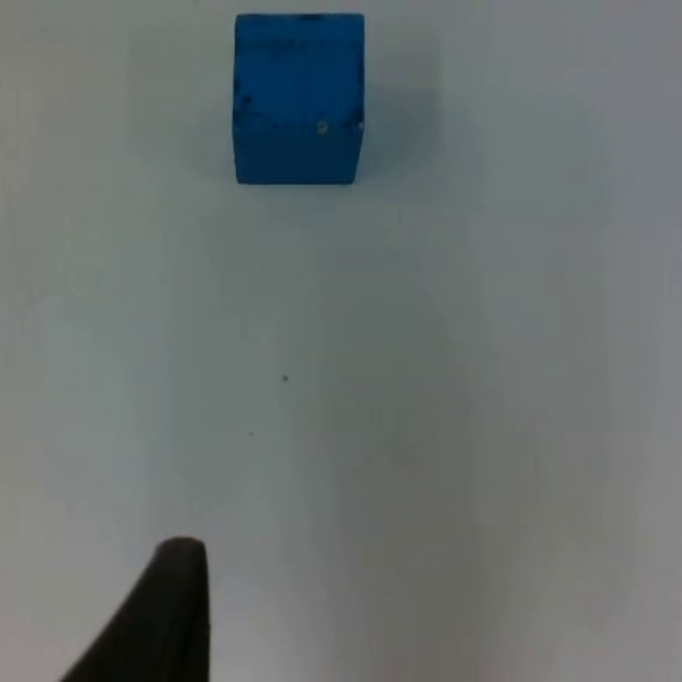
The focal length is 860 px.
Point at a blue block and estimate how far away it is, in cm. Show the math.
Pixel: (299, 63)
Opposite edges: (235, 99), (363, 99)
Size in the image = 363 − 235 = 128 px
Actual size ≈ 4.8 cm
Depth = focal length × actual size ÷ size in the image = 860 × 4.8 ÷ 128 = 32.2 cm
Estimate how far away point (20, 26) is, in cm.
40.1
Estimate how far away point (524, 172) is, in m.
0.38
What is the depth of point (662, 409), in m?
0.35
